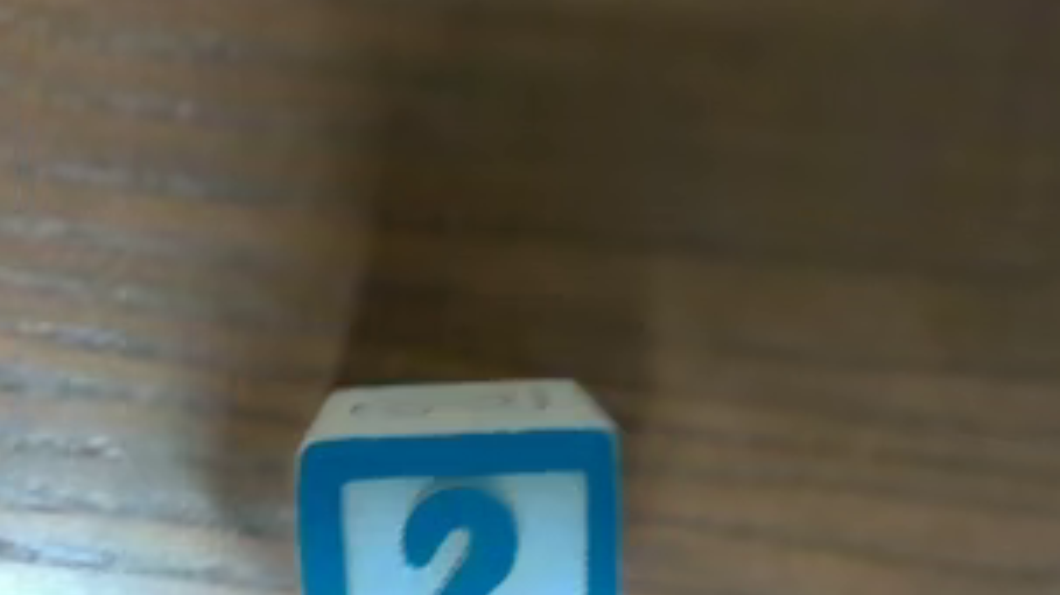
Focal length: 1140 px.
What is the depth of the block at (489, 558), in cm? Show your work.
Real span: about 2.9 cm
Opposite edges: (303, 565), (618, 554)
Apparent span = sqrt((618 - 303)^2 + (565 - 554)^2) = 315 px
Distance from the camera = focal length * real span / apparent span = 1140 * 2.9 / 315 = 10.5 cm
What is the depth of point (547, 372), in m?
0.135
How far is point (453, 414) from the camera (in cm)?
11.4
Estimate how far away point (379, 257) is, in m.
0.133
